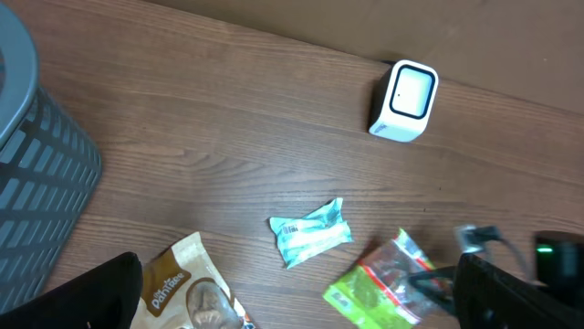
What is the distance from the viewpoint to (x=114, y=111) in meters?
0.475

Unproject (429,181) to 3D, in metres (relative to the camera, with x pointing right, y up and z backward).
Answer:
(0.260, -0.030, -0.572)

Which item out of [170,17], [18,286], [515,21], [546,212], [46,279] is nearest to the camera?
[18,286]

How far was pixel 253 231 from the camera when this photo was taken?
484 millimetres

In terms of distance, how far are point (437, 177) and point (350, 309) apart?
0.976 ft

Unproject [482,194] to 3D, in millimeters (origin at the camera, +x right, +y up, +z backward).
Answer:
(378, -56, -592)

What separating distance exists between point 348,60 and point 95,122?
18.16 inches

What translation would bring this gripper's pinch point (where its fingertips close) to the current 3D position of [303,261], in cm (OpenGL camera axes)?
(1.5, -12.5, -39.6)

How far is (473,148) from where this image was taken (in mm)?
609

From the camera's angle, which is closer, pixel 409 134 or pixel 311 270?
pixel 311 270

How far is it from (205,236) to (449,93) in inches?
22.06

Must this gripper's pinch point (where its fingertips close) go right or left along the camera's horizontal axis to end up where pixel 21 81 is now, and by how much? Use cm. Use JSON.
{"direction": "left", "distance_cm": 19.8}

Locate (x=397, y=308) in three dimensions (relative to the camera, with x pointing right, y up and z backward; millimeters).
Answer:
(170, -236, -488)

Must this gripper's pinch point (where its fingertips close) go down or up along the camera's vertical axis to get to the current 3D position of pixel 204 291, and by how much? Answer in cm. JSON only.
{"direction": "down", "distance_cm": 14.8}

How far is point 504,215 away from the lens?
59.3cm

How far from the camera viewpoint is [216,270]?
0.457m

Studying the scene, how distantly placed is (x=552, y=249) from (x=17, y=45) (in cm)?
55.7

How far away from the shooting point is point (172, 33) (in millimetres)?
521

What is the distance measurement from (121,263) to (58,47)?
1.836 feet

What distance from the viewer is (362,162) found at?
1.804 feet

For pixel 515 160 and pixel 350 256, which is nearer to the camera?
pixel 350 256

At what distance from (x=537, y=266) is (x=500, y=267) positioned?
0.245 m

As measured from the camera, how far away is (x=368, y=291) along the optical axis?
489 mm

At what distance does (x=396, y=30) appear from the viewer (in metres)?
0.523

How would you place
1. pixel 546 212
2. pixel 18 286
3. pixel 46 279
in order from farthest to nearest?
pixel 546 212 > pixel 46 279 > pixel 18 286

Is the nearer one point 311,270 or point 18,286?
point 18,286

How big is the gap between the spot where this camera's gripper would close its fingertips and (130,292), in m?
0.050
